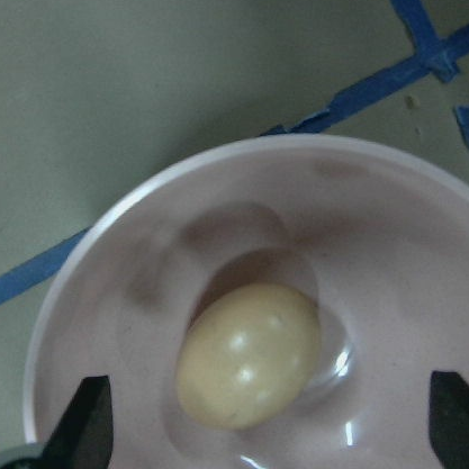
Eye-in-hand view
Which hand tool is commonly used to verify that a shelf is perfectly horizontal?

A spirit level

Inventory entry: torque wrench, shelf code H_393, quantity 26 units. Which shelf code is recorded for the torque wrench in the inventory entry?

The recorded shelf code is H_393.

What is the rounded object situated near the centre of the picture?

It appears to be a pale yellowish egg.

How far away is the brown egg near <247, 354> from the hand's fingertips? (Unit: inches) Leave out the unit.

0.6

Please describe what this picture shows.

The picture shows a pale yellowish egg-shaped object in a pinkish-white bowl, which rests on a grey-green surface marked with strips of blue tape, with dark gripper tips at the lower edges.

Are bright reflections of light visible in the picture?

Yes, bright reflections of light are visible.

